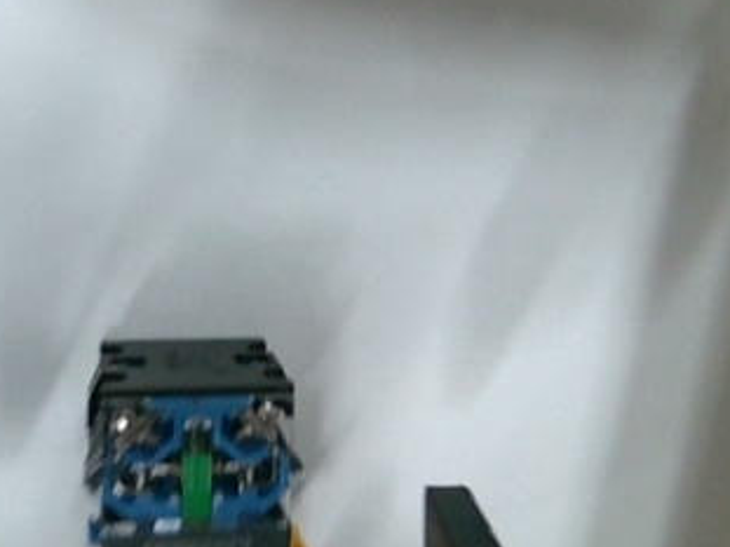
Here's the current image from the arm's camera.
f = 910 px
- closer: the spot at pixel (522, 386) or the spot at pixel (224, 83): the spot at pixel (224, 83)
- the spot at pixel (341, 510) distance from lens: 20.1 centimetres
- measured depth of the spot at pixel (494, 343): 19.9 centimetres
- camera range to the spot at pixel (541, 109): 18.4 centimetres
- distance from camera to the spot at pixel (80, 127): 15.5 centimetres
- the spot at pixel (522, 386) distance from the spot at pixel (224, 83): 9.3 centimetres
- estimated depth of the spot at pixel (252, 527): 15.4 centimetres
